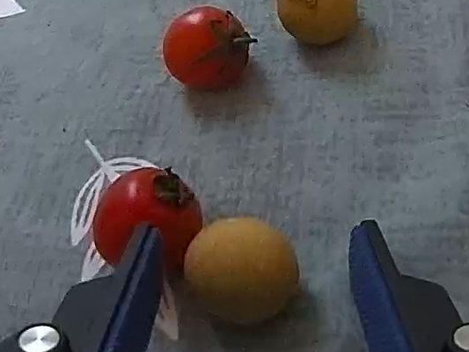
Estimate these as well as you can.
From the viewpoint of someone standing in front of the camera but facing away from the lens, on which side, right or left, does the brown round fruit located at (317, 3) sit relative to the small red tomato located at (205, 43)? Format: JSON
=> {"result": "right"}
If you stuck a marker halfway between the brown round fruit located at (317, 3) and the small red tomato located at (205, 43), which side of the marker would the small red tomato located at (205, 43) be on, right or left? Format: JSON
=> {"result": "left"}
